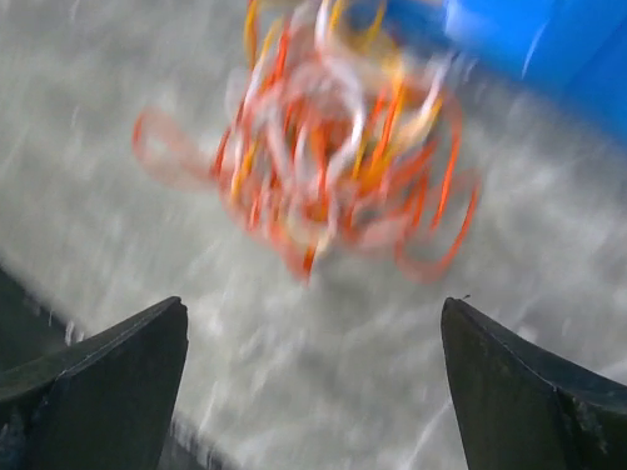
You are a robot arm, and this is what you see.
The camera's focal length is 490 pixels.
Query: Find the distance between the spot at (217, 174) and the camera. Give it in centimetres. Number only.
Result: 20.4
Query: Find the depth of the spot at (537, 161). Give it in centimetres. Number only.
Result: 18.0
Query: Does the spot at (527, 175) appear deeper in the image than the spot at (4, 218)? (Y/N)
Result: N
Query: Is the spot at (125, 153) out past 40 centimeters from the camera? (Y/N)
Result: N
